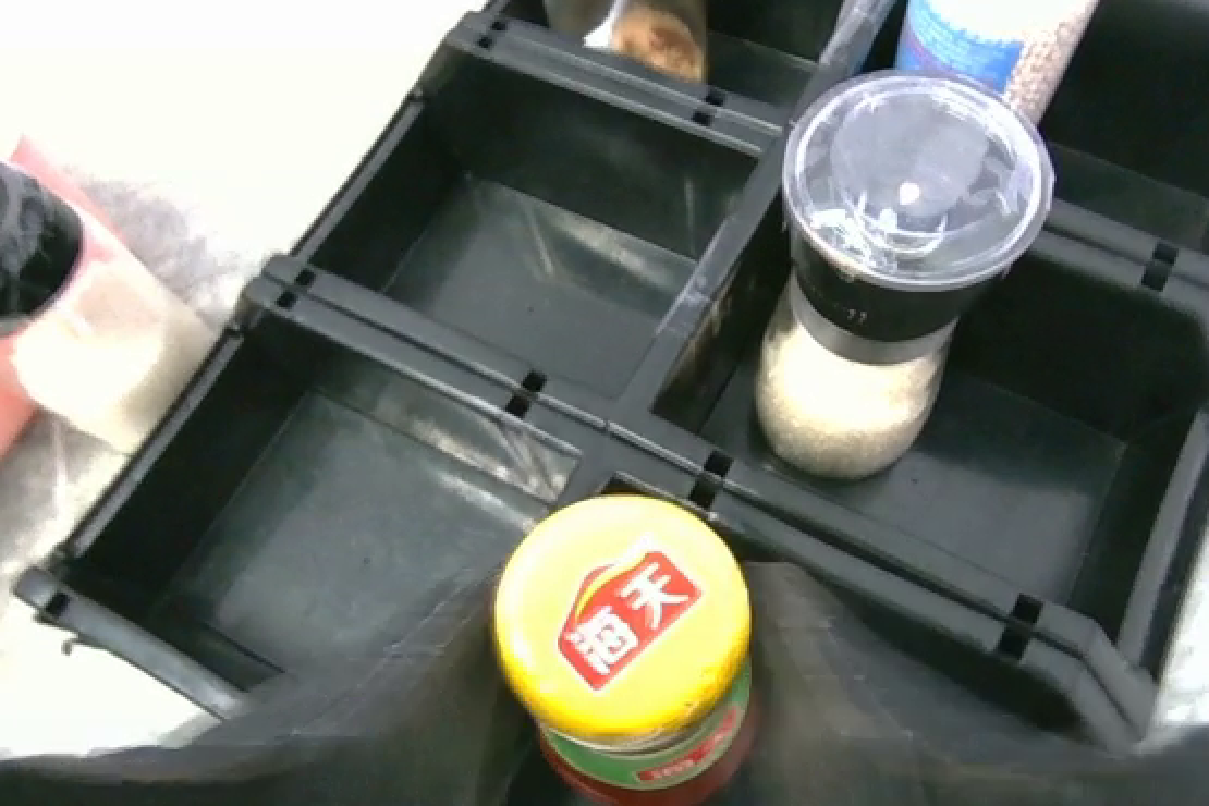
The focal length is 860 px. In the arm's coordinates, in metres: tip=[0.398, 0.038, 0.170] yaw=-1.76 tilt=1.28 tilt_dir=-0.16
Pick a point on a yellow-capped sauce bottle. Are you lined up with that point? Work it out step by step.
Yellow-capped sauce bottle: at (624, 604)
Where the gripper would land if lowered vertically: (630, 585)
Offset right in the picture ≈ 0.006 m
Offset up in the picture ≈ -0.013 m
Picture right, in the arm's axes = (cos(yaw), sin(yaw)) = (cos(-1.76), sin(-1.76)) = (-0.188, -0.982)
Picture up, in the arm's axes = (-sin(yaw), cos(yaw)) = (0.982, -0.188)
Move = offset right · picture right + offset up · picture up = 0.006 · (-0.188, -0.982) + (-0.013) · (0.982, -0.188) = (-0.014, -0.003) m
Target = tip + move = (0.398, 0.038) + (-0.014, -0.003) = (0.384, 0.035) m
Distance to move = √((-0.014)² + (-0.003)²) = 0.014 m
Lined up (within 0.02 m)? 0.014 < 0.02, so yes
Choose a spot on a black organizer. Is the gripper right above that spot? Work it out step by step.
Black organizer: at (510, 325)
Where the gripper would land if lowered vertically: (630, 585)
Offset right in the picture ≈ -0.074 m
Offset up in the picture ≈ 0.159 m
Picture right, in the arm's axes = (cos(yaw), sin(yaw)) = (cos(-1.76), sin(-1.76)) = (-0.188, -0.982)
Picture up, in the arm's axes = (-sin(yaw), cos(yaw)) = (0.982, -0.188)
Move = offset right · picture right + offset up · picture up = -0.074 · (-0.188, -0.982) + 0.159 · (0.982, -0.188) = (0.170, 0.043) m
Target = tip + move = (0.398, 0.038) + (0.170, 0.043) = (0.568, 0.081) m
Distance to move = √(0.170² + 0.043²) = 0.175 m
Lined up (within 0.02 m)? 0.175 ≥ 0.02, so no
